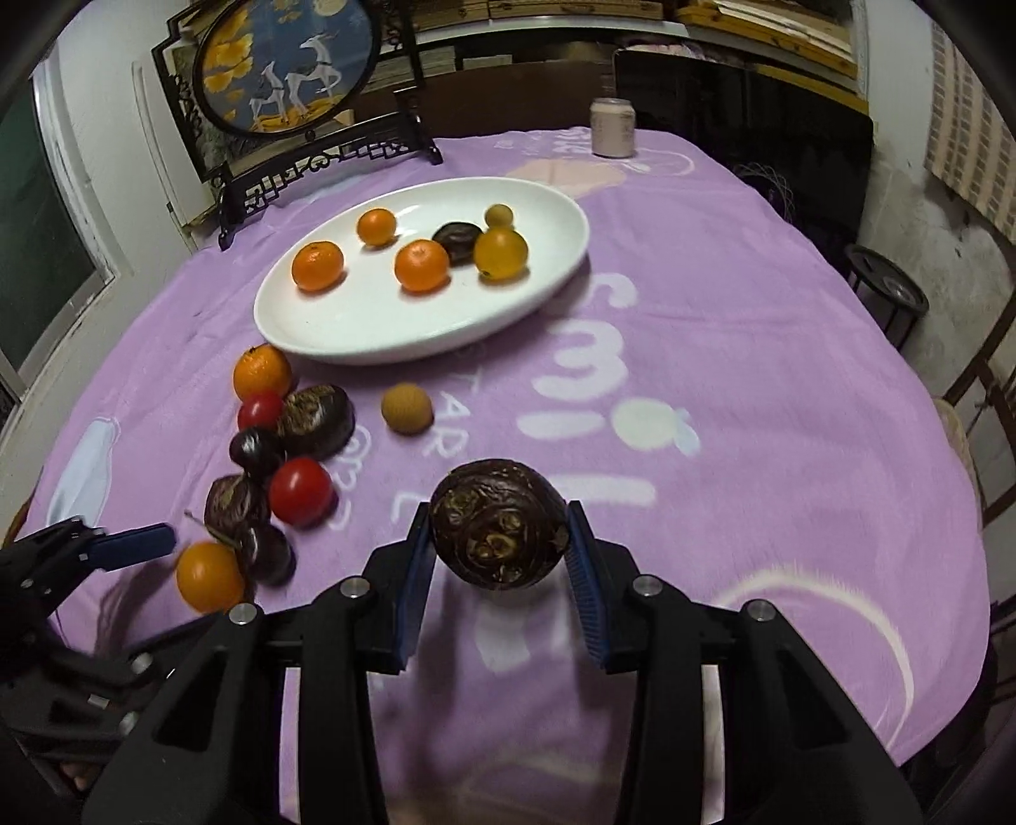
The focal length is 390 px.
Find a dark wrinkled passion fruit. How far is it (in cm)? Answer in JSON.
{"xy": [497, 531], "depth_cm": 9.6}
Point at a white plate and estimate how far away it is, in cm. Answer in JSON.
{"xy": [355, 330], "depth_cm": 24.3}
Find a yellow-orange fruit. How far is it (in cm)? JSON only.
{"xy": [207, 575], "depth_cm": 12.3}
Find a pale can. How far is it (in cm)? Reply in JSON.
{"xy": [613, 127], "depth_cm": 41.6}
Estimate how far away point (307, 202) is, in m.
0.51
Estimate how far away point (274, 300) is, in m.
0.26
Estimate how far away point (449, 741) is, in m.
0.10
